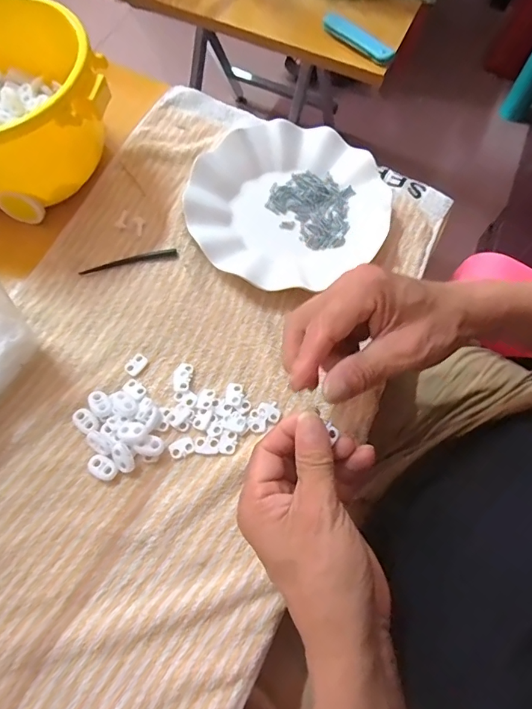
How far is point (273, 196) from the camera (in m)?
0.400
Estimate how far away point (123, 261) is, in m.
0.394
